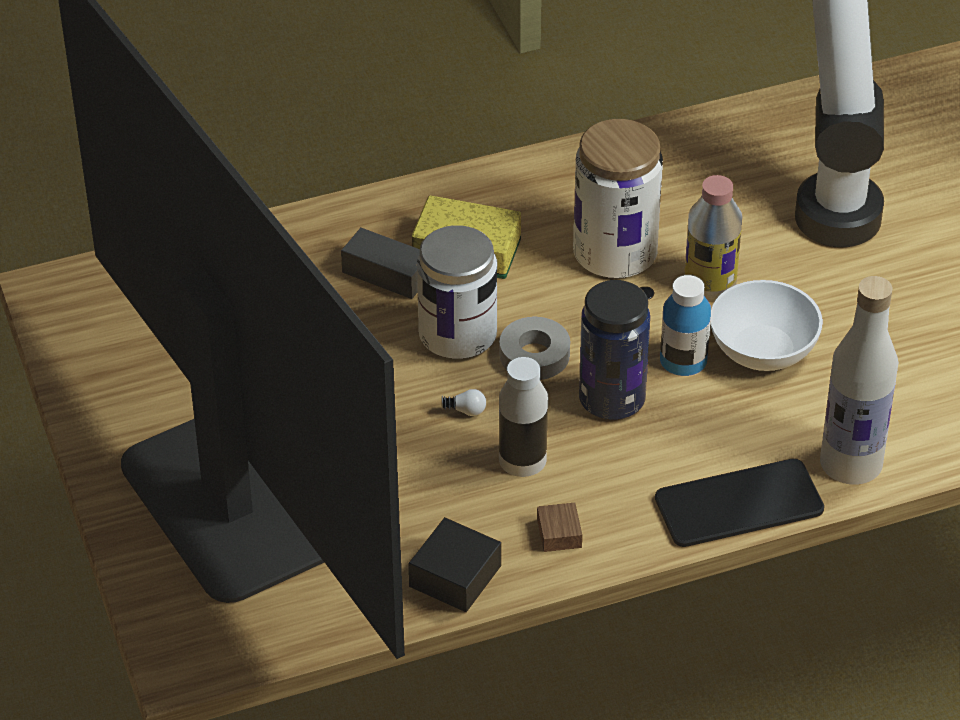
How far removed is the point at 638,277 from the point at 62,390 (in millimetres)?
592

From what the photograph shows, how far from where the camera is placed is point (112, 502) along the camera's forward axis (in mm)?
2572

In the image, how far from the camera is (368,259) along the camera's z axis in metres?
2.755

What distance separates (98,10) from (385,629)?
0.594 metres

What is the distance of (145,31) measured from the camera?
4.171 metres

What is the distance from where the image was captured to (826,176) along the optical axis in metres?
2.774

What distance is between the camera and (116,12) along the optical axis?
13.792ft

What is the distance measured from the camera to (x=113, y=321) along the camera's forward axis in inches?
107.90

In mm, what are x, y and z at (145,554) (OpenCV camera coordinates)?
(-310, 180, 2527)

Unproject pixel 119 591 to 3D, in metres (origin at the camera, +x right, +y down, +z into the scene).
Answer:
(-0.330, 0.212, 2.496)

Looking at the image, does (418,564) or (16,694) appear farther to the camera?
(16,694)

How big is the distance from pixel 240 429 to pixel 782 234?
0.670 metres

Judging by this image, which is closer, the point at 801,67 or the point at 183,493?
the point at 183,493

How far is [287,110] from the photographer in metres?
4.040

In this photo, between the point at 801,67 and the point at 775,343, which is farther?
the point at 801,67

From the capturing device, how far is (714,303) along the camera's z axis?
269.4cm

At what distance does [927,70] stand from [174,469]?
3.233 feet
